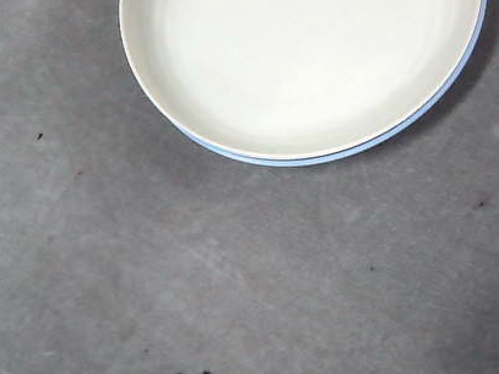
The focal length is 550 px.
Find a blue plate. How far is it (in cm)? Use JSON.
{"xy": [278, 158], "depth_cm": 30.7}
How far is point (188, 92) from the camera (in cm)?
34.3
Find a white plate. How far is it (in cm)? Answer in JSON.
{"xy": [302, 52], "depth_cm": 33.5}
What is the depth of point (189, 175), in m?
0.346
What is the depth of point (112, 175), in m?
0.360
